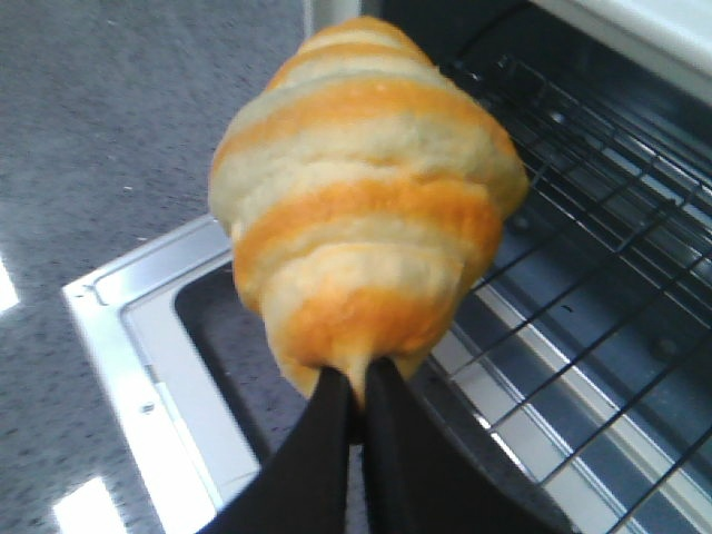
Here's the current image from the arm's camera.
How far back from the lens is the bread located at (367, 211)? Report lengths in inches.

Somewhere near 4.4 inches.

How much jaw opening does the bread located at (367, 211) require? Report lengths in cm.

My estimate is 6.7 centimetres.

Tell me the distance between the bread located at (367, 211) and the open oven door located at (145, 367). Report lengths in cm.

Somewhere around 18.6 centimetres.

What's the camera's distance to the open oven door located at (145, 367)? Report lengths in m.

Maybe 0.254 metres.

